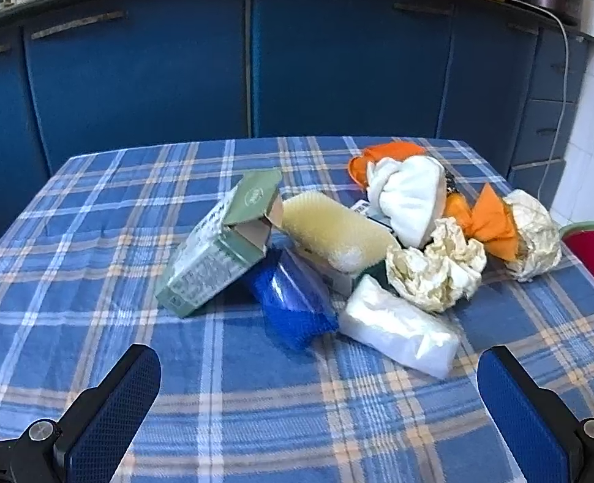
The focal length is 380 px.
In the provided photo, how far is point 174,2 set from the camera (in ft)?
1.60

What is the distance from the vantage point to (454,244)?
23.6 centimetres

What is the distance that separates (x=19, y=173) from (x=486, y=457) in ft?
2.35

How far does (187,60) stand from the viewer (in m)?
0.56

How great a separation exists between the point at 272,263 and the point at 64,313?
0.17 meters

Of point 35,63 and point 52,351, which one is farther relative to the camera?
point 35,63

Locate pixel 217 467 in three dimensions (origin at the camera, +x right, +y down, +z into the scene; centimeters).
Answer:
(-4.0, 10.9, 15.7)

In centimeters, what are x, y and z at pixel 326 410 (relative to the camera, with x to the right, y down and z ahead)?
(1.5, 8.9, 18.4)

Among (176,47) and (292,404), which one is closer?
(292,404)

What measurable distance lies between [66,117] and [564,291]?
69.7 centimetres

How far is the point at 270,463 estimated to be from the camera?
0.16 m

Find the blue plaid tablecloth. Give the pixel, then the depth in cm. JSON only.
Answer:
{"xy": [233, 480], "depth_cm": 15.2}

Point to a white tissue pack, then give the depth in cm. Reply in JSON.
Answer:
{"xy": [398, 326], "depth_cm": 20.0}

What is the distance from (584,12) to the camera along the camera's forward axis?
35.07 inches

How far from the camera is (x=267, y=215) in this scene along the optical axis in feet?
0.64

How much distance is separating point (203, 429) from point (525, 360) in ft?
0.64

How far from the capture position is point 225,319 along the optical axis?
0.781 ft

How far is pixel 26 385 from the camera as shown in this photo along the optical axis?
0.603 ft

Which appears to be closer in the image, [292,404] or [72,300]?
[292,404]
